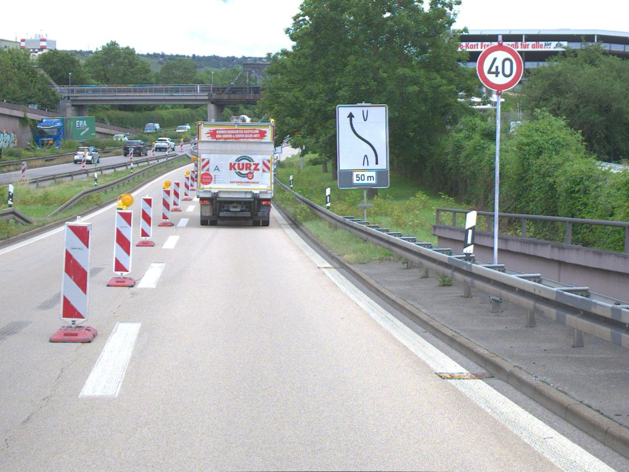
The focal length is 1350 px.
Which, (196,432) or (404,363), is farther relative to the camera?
(404,363)

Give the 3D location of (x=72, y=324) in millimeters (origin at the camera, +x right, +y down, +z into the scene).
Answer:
(-2978, 1080, 16581)

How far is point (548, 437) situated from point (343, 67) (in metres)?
52.5

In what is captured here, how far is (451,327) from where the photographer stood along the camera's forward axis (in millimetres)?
15946

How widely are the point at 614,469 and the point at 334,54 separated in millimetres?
55053

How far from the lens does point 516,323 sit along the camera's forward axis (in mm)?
16033

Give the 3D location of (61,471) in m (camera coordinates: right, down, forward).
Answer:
(-1.48, 1.36, 7.87)

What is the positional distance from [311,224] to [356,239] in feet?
36.1

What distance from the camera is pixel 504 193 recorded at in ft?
156

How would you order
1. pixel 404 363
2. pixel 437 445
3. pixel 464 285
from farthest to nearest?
1. pixel 464 285
2. pixel 404 363
3. pixel 437 445

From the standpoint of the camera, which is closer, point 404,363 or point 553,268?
point 404,363

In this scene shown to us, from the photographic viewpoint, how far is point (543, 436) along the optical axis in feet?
30.4

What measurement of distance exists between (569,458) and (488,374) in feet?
13.5

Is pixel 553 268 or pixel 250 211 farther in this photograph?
pixel 250 211

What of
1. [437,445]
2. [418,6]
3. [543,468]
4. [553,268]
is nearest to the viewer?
[543,468]

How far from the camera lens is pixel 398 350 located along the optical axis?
47.4 ft

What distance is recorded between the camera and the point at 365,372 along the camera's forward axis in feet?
41.4

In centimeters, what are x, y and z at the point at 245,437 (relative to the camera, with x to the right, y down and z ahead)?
(-46, 134, 900)

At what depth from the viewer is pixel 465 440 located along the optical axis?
29.9ft

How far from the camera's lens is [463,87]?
57.0 metres

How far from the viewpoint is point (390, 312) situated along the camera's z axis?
19.0 m

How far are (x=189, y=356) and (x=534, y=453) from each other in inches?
223

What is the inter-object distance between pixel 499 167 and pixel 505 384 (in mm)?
37758
